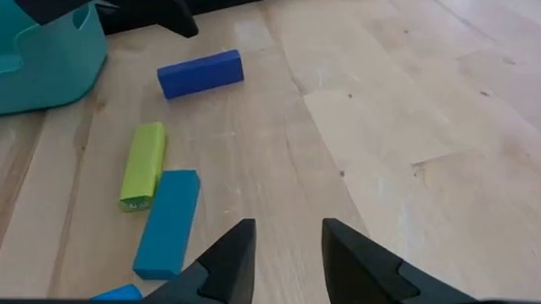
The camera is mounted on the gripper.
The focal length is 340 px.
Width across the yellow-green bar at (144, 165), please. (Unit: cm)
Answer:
2.6 cm
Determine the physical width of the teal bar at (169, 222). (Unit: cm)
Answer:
Best guess: 2.8 cm.
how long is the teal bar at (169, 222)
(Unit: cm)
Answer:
About 7.4 cm, I think.
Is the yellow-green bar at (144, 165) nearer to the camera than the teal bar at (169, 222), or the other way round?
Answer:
The teal bar is nearer.
